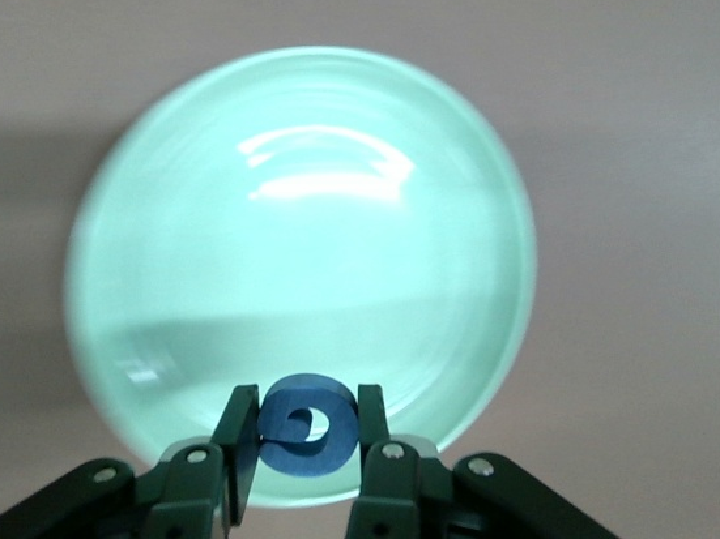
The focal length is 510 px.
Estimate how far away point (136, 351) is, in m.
0.200
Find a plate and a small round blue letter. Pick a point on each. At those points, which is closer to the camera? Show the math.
Plate: at (298, 239), depth ≈ 22.3 cm
Small round blue letter: at (292, 449), depth ≈ 14.6 cm
Comparison: 14.6 < 22.3
Closer to the camera: small round blue letter
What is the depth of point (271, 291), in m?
0.223
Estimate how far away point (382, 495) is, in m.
0.099
